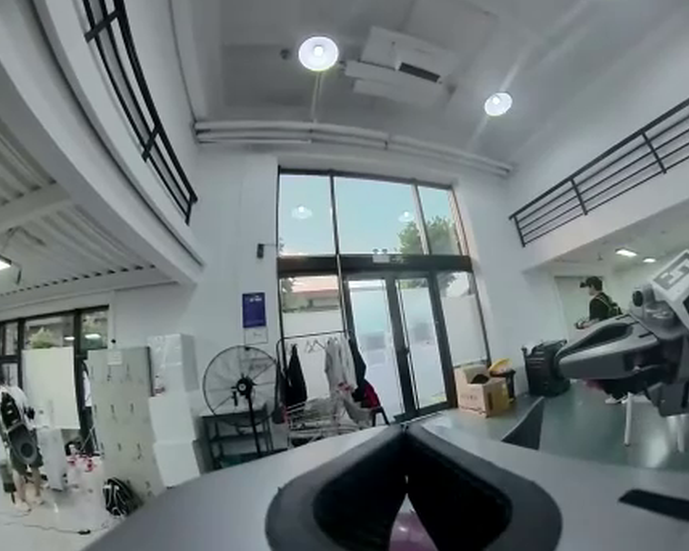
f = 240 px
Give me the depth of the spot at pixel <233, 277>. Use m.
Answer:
3.33 metres
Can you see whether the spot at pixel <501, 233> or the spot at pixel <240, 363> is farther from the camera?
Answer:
the spot at pixel <501, 233>
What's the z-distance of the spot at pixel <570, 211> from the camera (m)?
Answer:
3.34 metres
